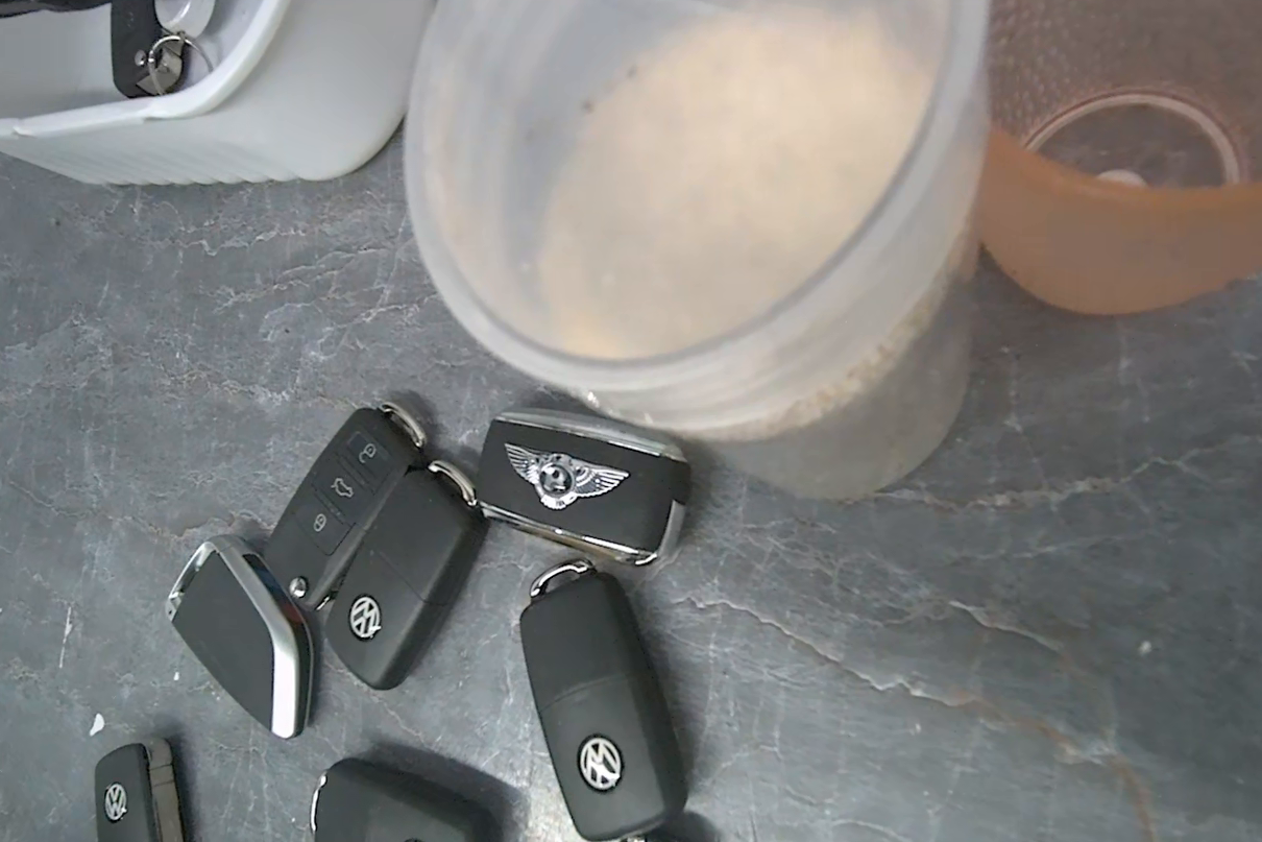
Tell me: the translucent cup near (700, 117) or the car key near (603, 713), which is nearer the camera?
The translucent cup is closer to the camera.
From end to end, how long is the black key near (421, 543)? Answer in cm.
Approximately 6.8 cm.
how far is the translucent cup near (700, 117) from the car key near (603, 713) in real life
Answer in cm.
Approximately 13.7 cm.
Could you tell me the width of the black key near (421, 543)? Answer in cm.
Somewhere near 3.5 cm.
What depth would a depth sensor at the camera report for the black key near (421, 543)? Answer in cm.
The depth is 21.7 cm.
